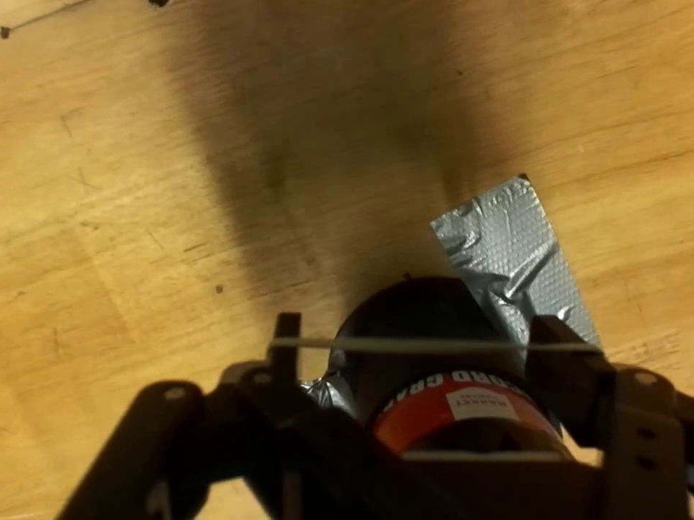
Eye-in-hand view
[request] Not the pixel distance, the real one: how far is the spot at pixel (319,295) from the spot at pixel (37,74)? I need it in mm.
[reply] 161
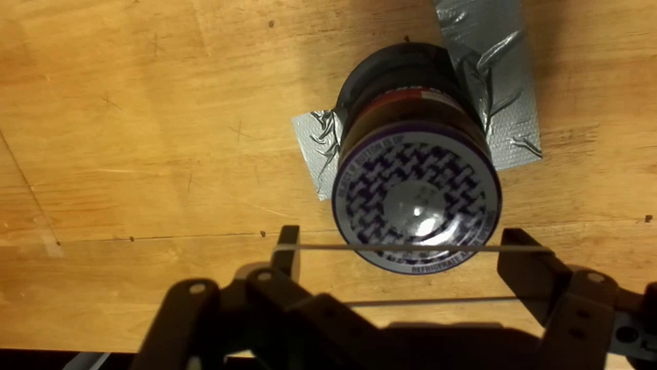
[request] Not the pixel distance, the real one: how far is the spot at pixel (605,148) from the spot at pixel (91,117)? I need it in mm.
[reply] 393
